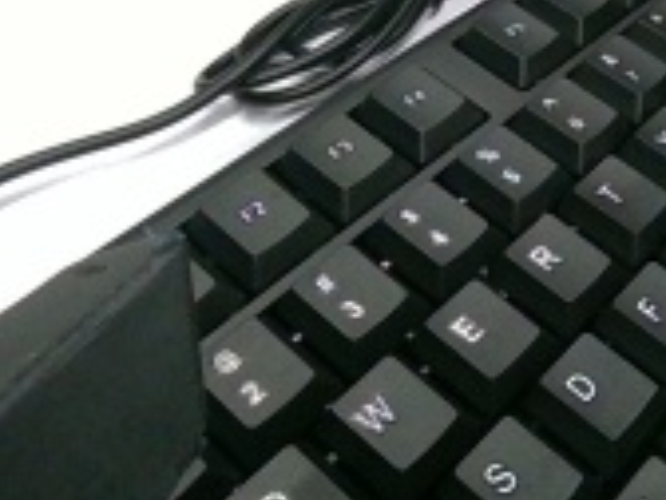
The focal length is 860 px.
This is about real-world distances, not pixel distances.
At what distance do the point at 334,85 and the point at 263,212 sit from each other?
5.8cm

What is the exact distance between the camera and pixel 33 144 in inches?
7.42

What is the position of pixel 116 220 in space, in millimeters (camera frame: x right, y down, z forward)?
(-39, -6, 175)

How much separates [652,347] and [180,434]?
2.90 inches

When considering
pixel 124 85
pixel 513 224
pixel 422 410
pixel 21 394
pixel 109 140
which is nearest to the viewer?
pixel 21 394

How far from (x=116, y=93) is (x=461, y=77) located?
0.076m

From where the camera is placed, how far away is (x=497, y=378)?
0.127m

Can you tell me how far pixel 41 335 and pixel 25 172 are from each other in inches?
4.05

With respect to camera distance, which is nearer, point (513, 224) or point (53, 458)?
point (53, 458)

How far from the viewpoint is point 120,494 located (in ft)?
0.278

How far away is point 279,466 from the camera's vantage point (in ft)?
0.398

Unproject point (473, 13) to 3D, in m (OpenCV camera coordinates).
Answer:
(0.030, -0.050, 0.180)

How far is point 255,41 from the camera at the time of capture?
7.78 inches

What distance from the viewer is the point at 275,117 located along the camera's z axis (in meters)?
0.190

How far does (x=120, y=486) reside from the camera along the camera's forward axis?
85mm

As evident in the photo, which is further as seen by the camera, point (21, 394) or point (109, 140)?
point (109, 140)

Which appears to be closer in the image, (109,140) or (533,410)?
(533,410)

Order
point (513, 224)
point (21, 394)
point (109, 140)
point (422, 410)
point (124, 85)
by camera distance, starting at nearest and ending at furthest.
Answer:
1. point (21, 394)
2. point (422, 410)
3. point (513, 224)
4. point (109, 140)
5. point (124, 85)

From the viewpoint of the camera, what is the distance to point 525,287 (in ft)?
0.454

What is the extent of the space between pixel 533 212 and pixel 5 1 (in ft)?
0.456

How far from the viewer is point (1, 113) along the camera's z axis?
194mm

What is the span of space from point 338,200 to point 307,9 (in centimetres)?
6.3

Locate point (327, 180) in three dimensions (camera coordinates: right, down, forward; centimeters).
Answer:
(0.0, -1.2, 15.0)
